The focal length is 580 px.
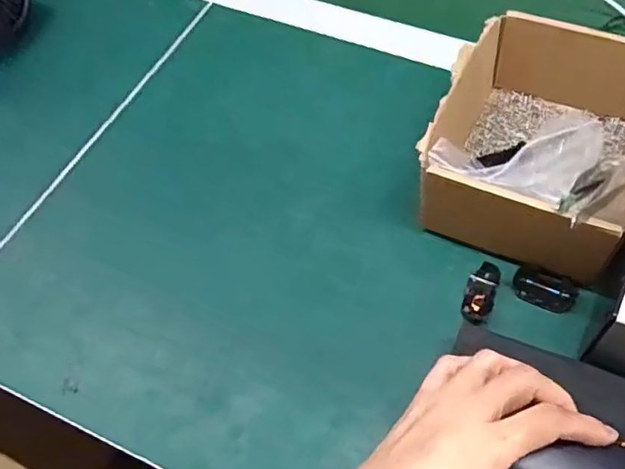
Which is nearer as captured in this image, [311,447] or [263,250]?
[311,447]

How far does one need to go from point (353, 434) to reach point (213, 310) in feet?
0.45

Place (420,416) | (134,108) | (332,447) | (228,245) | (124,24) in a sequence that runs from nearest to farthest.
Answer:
(420,416) < (332,447) < (228,245) < (134,108) < (124,24)

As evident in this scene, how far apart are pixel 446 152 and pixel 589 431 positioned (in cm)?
20.3

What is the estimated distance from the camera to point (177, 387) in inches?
16.06

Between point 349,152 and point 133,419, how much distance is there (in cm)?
26.6

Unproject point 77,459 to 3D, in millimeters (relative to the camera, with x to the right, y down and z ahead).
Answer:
(-208, 203, 520)

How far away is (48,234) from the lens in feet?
1.69

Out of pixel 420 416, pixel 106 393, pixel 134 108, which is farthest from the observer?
pixel 134 108

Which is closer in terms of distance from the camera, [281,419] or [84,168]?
[281,419]

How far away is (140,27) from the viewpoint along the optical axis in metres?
0.87

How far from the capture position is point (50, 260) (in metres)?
0.51

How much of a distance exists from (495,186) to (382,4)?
2.834 ft

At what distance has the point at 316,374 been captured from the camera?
0.40m

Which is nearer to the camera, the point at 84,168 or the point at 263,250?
the point at 263,250

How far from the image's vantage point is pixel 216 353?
417mm

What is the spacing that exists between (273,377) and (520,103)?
1.020 feet

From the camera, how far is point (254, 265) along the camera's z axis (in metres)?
0.45

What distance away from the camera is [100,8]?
784 millimetres

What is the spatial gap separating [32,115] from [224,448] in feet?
2.25

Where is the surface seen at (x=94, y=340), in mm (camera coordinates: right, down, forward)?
(-162, 82, 446)

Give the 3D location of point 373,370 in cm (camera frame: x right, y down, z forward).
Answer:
(4.3, 9.6, 39.5)

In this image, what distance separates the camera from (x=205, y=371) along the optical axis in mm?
411
